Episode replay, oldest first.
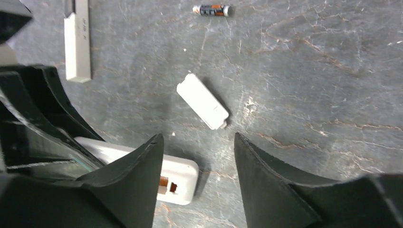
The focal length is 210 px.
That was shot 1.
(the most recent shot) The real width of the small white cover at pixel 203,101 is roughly 1.0 inches.
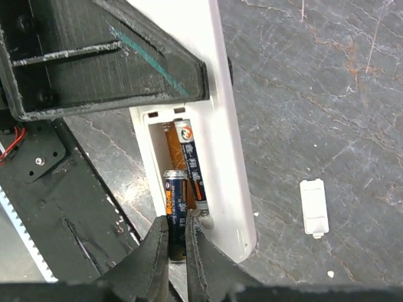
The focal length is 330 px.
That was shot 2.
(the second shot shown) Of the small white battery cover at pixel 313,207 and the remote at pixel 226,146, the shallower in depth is the remote.
